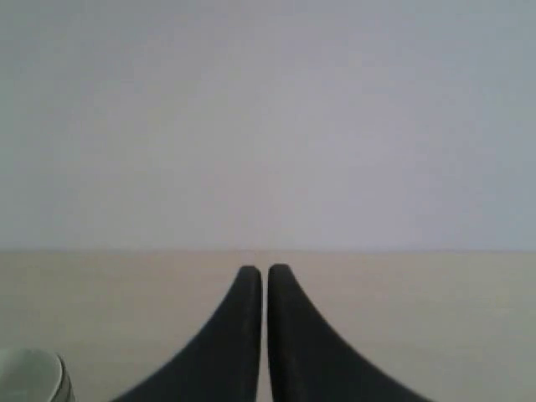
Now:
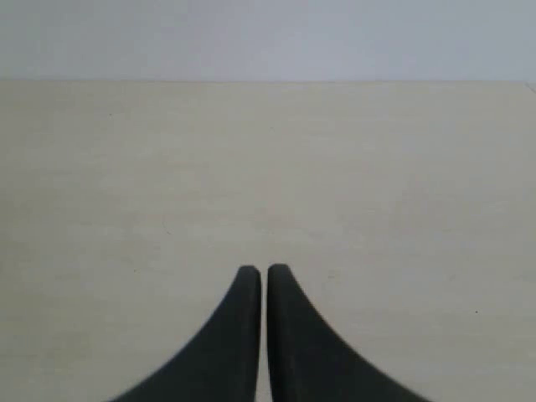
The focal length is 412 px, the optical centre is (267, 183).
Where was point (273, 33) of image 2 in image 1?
[324, 212]
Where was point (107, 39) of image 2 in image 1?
[182, 219]
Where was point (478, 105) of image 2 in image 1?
[528, 279]
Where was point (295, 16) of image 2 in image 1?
[342, 198]
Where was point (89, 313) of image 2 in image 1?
out of view
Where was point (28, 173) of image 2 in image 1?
[111, 351]
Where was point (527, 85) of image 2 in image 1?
out of view
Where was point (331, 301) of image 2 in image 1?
out of view
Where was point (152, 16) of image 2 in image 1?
[221, 200]
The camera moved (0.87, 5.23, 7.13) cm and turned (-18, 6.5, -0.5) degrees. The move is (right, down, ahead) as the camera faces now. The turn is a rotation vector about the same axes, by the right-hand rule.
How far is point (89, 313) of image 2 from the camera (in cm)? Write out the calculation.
Match in image 1: out of view, so can't triangulate
Depth by eye ≈ 31.4 cm
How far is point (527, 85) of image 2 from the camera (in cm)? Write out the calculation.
Match in image 1: out of view, so can't triangulate
Depth by eye ≈ 64.2 cm
